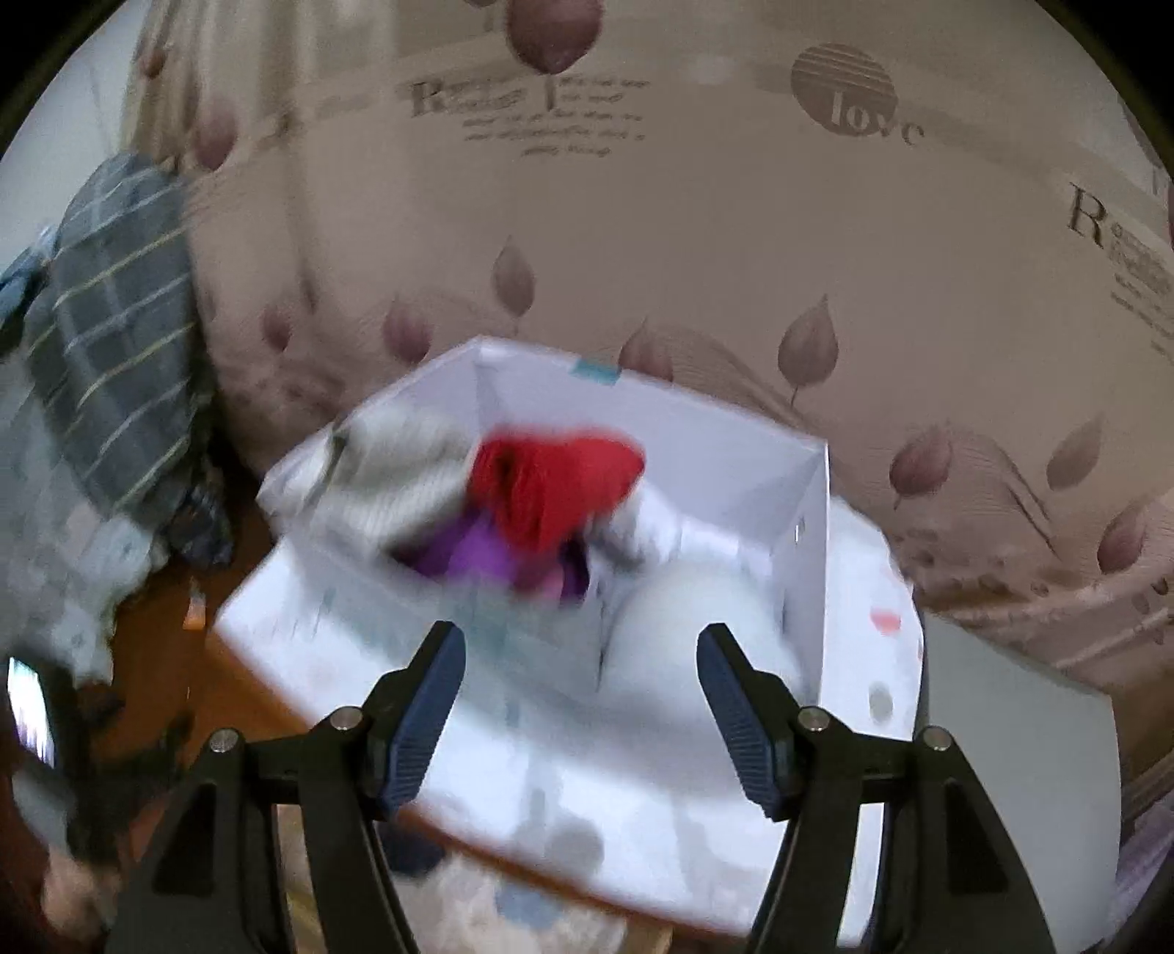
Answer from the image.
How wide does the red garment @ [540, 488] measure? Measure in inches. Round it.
Maybe 2 inches.

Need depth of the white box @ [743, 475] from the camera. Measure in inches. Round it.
Looks like 13 inches.

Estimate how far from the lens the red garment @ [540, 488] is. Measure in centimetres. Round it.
Roughly 21 centimetres from the viewpoint.

